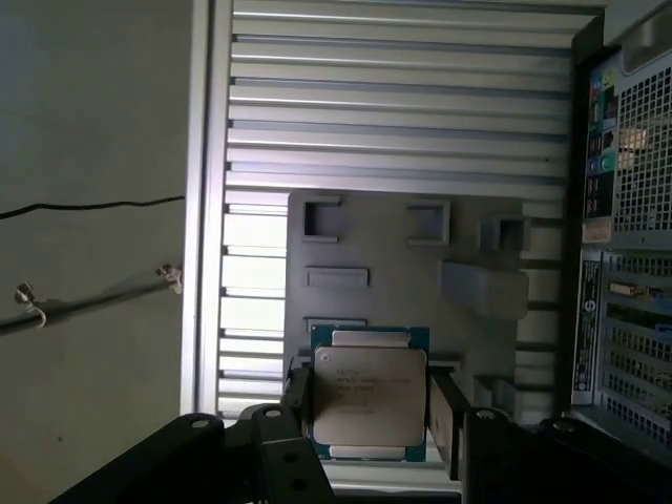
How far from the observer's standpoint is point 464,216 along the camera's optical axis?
0.384 m

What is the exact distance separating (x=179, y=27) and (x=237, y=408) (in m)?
1.220

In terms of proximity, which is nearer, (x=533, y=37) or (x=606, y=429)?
(x=606, y=429)

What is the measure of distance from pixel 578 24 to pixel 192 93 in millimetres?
364

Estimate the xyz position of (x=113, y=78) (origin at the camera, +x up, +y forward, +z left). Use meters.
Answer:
(0.532, 1.222, 0.664)

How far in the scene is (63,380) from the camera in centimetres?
125.7

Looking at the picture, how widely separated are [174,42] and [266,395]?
1.197m

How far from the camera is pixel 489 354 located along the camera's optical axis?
0.389 metres

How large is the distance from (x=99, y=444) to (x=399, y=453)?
1.443 meters

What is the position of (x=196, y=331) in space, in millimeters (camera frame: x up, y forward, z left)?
(-71, 396, 134)

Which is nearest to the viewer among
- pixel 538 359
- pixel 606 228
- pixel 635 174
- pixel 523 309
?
pixel 523 309

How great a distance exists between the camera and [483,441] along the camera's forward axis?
10.0cm

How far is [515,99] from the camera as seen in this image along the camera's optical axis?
0.385 meters

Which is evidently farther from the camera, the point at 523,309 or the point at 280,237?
the point at 280,237

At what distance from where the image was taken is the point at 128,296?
685 mm

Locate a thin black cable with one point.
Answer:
(96,206)

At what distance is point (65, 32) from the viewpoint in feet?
4.008

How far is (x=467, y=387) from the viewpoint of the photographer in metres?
0.389

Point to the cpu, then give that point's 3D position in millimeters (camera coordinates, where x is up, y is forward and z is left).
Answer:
[370, 387], at (-49, 157, -13)
